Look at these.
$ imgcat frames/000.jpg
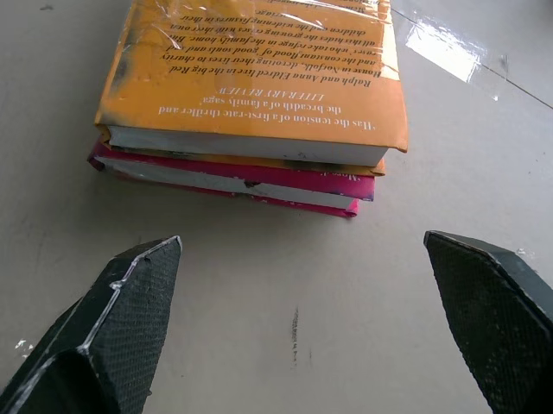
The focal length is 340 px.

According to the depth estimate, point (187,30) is 17 cm from the camera.
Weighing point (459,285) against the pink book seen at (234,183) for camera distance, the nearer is point (459,285).
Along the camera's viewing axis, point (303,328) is 17 cm out.
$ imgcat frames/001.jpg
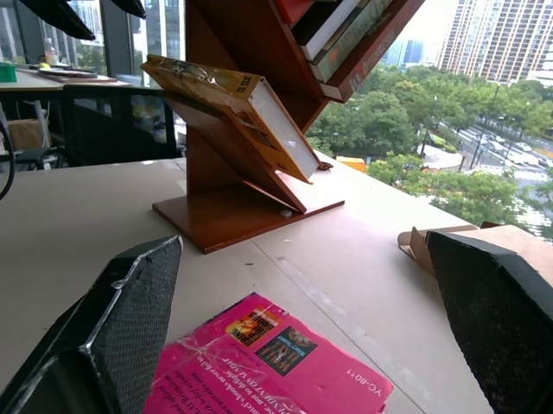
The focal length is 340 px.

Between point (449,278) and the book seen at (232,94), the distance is 28 cm.
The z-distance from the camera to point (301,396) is 24 cm.
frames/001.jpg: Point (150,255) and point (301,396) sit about 21 cm from each other.
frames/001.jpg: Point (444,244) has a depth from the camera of 9 cm.
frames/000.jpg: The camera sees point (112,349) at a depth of 6 cm.
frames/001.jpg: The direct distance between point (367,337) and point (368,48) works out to 35 cm.
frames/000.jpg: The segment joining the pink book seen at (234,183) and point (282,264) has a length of 5 cm.
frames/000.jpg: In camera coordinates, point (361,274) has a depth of 19 cm.
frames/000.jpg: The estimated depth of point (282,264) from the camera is 19 cm.
